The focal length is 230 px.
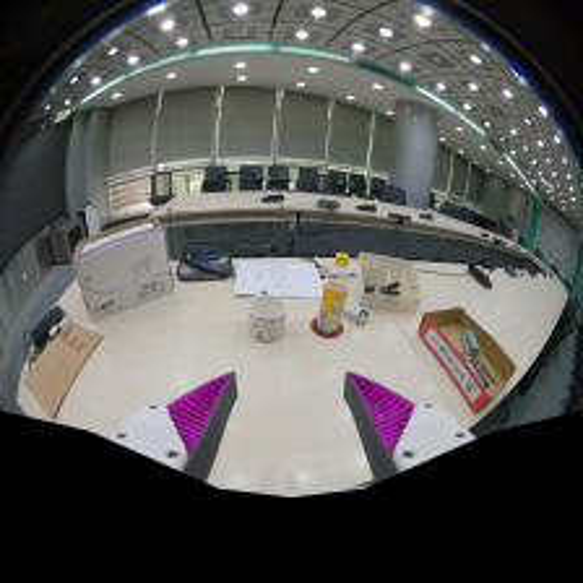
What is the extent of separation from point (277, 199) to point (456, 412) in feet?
6.618

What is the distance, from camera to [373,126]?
15.796ft

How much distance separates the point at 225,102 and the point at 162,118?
4.682 feet

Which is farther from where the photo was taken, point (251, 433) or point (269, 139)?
point (269, 139)

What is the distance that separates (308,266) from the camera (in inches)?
34.63

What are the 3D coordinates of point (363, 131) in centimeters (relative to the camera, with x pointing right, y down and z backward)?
(194.8, -435.6, -485.1)

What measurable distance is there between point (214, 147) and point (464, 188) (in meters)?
9.574

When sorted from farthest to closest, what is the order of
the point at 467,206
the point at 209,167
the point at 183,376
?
the point at 467,206 → the point at 209,167 → the point at 183,376

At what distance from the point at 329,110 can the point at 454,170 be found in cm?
571.5

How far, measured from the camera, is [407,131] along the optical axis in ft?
10.541

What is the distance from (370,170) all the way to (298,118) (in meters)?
2.607

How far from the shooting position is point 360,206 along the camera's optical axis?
6.752 feet

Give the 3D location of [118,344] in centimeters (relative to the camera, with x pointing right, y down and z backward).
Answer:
(-46.7, 14.6, -46.4)

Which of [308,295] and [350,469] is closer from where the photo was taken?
[350,469]

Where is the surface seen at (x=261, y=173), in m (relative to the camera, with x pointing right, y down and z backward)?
(-0.636, -2.475, -4.310)

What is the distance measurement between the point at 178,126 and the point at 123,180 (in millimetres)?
1711

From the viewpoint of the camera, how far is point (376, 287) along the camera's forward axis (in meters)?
0.768

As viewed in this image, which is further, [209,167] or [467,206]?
[467,206]

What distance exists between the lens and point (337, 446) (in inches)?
13.12

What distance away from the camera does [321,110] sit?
13.936 ft

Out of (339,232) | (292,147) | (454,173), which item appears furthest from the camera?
(454,173)

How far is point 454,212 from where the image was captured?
3232mm

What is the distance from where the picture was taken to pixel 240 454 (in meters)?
0.308
